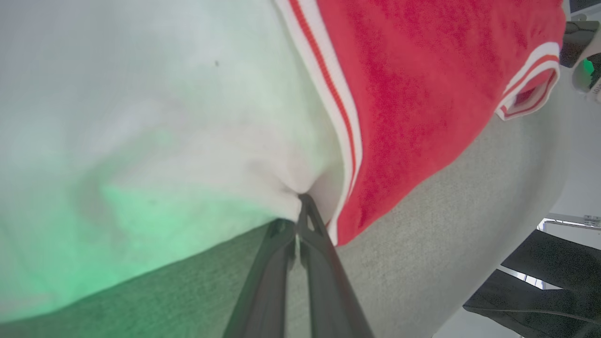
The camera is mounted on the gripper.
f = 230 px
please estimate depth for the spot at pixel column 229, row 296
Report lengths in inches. 4 in
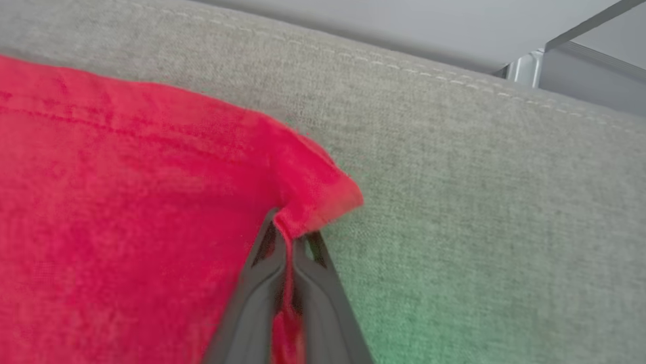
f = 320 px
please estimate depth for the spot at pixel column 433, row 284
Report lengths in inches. 4 in
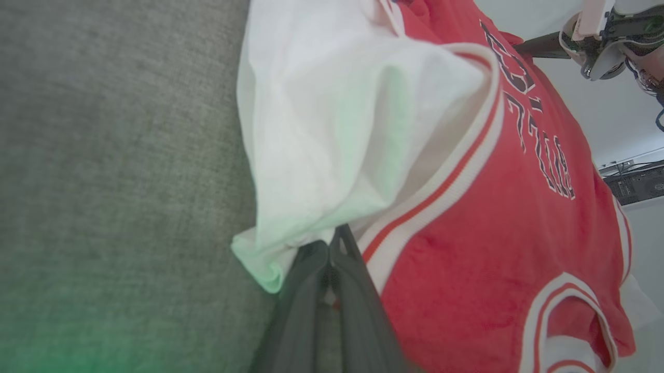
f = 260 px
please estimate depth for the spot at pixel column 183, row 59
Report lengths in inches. 3 in
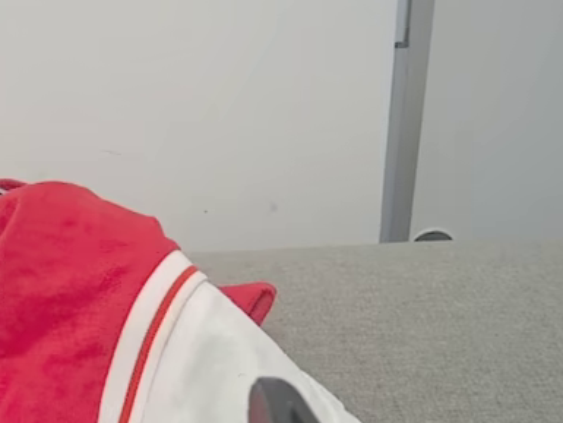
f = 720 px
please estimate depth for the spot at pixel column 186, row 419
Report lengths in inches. 11 in
